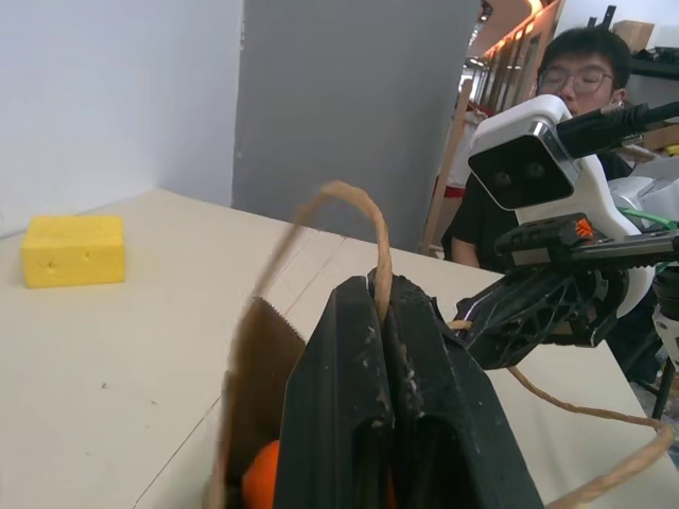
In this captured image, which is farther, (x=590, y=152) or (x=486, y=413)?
(x=590, y=152)

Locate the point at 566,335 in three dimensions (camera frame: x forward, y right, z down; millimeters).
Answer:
(179, 98, 35)

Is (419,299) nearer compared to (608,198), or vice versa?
(419,299)

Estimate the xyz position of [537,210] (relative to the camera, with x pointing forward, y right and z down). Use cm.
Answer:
(18.9, 9.0, -2.0)

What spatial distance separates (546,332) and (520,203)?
5.6cm

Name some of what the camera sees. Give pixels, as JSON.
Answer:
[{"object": "carrot", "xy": [261, 479]}]

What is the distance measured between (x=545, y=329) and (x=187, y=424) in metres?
0.272

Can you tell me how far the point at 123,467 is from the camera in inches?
10.95

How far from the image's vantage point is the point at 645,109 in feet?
0.489

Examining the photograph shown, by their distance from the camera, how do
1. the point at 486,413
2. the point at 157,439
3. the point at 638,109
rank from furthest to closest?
the point at 157,439, the point at 638,109, the point at 486,413

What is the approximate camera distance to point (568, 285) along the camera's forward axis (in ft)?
0.568

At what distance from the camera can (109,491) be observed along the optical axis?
0.859 ft

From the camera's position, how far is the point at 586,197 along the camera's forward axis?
0.180 metres

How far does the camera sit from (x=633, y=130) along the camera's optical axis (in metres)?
0.152

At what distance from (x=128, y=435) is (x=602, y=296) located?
1.036 feet

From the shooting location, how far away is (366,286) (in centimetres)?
8.4

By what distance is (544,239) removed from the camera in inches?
6.94

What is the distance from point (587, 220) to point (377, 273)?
135mm
